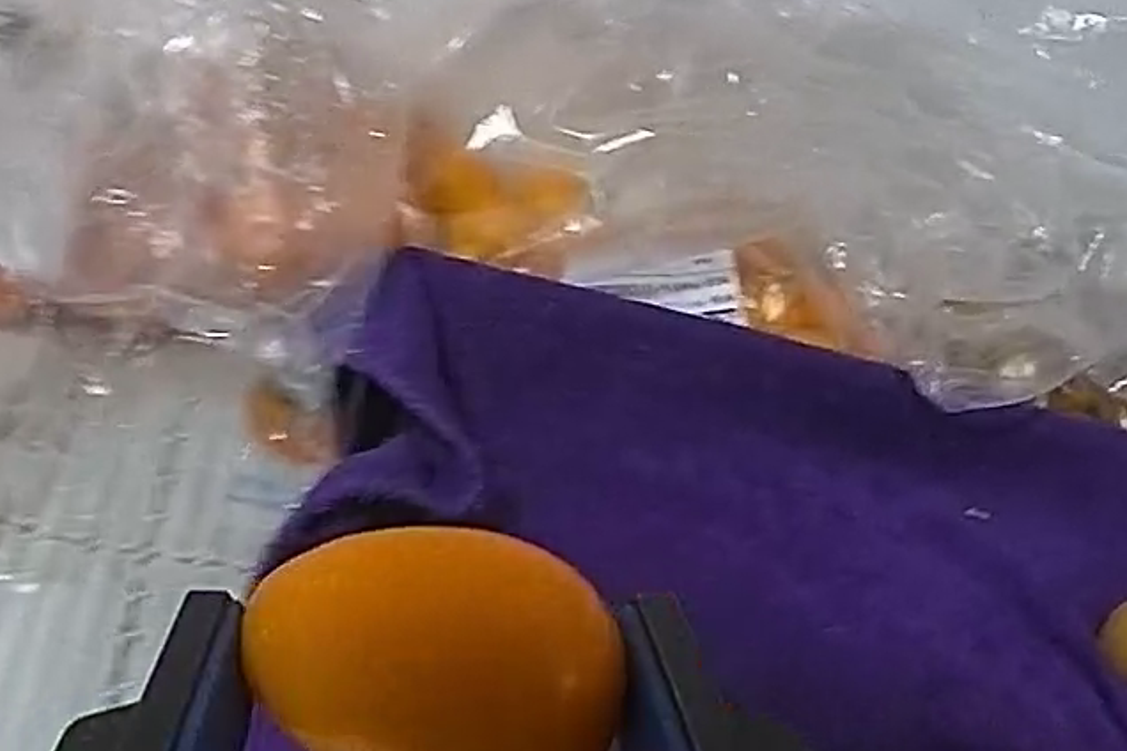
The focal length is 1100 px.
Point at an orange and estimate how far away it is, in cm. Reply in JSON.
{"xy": [442, 663], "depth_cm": 10.3}
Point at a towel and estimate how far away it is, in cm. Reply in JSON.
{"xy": [893, 574], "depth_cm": 29.6}
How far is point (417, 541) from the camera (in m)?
0.113
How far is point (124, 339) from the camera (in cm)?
30.0
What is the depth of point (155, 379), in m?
0.295
